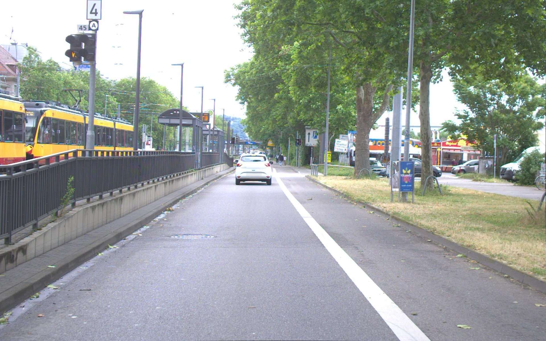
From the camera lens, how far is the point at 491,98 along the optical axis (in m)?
76.6

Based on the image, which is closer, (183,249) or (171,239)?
(183,249)

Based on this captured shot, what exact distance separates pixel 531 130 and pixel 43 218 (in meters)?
67.3

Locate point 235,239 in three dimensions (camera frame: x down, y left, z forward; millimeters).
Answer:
(1306, 641, 17726)

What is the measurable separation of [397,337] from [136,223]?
1172 centimetres

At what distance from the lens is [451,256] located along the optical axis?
14.9 meters

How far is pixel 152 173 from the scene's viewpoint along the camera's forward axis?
1025 inches

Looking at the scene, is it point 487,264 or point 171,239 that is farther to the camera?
point 171,239

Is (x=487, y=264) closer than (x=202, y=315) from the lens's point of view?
No

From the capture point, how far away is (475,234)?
17.4m

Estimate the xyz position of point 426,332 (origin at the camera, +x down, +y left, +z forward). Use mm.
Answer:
(1433, -1359, 8494)

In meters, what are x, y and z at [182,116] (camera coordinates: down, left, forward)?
(-2.42, 4.28, 47.22)

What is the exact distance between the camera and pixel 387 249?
16079mm

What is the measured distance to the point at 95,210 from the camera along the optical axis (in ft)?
54.0

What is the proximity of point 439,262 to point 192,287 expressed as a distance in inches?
170

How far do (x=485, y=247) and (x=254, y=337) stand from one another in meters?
7.26

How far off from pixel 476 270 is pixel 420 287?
2.10 meters

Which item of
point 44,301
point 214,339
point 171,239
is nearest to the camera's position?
point 214,339

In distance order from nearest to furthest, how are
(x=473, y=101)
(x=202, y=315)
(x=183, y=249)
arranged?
1. (x=202, y=315)
2. (x=183, y=249)
3. (x=473, y=101)

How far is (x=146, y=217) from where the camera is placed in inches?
843

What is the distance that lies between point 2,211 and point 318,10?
23939 millimetres

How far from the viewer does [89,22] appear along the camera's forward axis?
18.9m

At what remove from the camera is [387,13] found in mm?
37599
